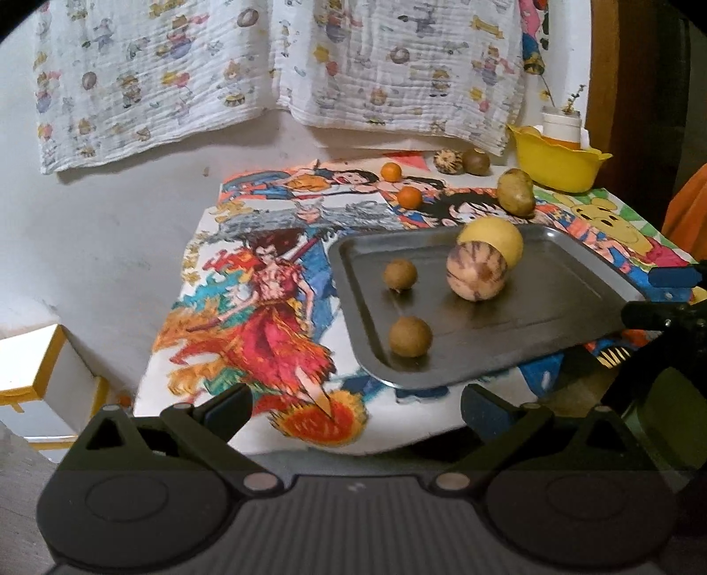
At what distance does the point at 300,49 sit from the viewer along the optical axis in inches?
14.66

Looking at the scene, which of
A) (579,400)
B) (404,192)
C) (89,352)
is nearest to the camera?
(579,400)

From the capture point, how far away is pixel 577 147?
460 mm

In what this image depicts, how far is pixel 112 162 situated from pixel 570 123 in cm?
85.2

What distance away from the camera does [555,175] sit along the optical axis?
48.6 cm

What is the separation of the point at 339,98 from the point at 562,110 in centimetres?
40.4

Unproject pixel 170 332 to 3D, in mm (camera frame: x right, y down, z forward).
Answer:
(-147, 21, 227)

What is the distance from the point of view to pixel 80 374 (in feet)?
2.195

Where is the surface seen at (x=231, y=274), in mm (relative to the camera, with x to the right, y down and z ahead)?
(-118, -30, 291)

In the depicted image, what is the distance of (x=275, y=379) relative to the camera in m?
0.210

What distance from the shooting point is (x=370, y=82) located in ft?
1.500

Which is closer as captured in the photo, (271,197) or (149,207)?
(271,197)

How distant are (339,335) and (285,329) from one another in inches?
1.66

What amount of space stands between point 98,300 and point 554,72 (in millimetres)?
1189

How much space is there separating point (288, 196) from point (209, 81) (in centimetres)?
25.3

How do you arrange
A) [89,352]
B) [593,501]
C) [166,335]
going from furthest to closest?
1. [89,352]
2. [166,335]
3. [593,501]

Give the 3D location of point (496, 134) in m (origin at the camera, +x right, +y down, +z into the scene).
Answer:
(0.281, -0.347, 0.553)

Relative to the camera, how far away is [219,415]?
0.104 m

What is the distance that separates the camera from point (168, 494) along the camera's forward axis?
4.8cm

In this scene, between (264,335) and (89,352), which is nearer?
(264,335)

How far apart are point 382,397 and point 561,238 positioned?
0.322 metres

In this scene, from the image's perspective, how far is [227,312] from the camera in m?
0.263
